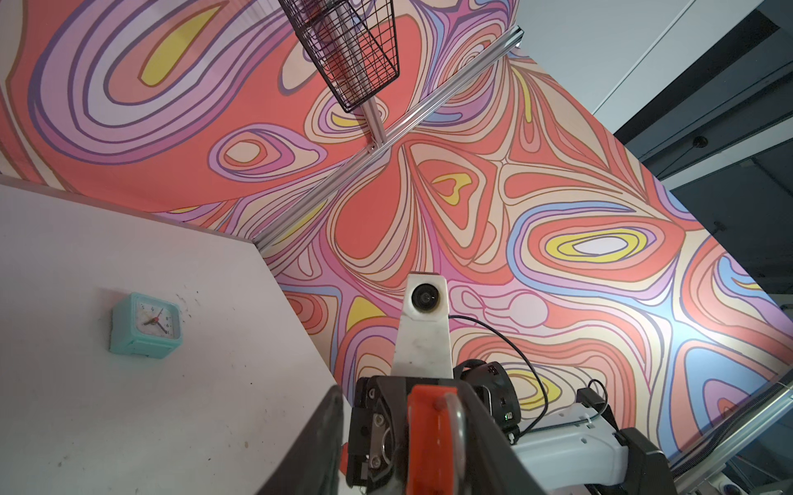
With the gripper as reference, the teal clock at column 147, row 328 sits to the left.
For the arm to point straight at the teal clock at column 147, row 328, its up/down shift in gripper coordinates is 6 in down.
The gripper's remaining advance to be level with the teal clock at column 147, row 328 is 8 in.
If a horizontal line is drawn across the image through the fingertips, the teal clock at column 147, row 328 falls above it.
